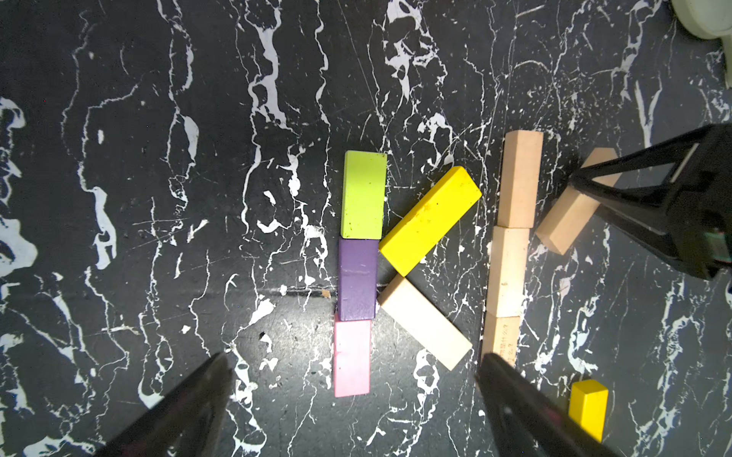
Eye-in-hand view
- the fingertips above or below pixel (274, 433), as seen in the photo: above
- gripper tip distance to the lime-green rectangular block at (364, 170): 13 cm
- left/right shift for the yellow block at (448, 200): right 7 cm
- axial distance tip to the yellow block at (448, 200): 13 cm
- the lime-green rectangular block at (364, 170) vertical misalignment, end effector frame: up 4 cm
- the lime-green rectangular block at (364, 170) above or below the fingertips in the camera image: above
